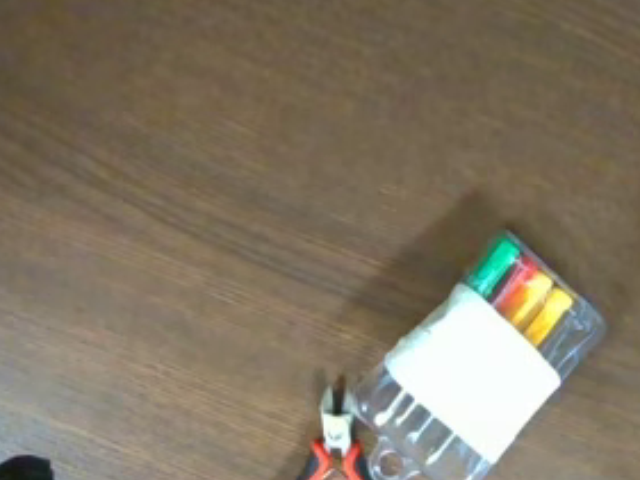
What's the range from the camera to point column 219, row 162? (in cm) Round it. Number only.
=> 37
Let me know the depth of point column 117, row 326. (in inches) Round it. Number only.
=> 15
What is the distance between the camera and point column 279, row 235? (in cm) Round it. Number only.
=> 37
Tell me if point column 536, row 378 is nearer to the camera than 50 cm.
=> yes
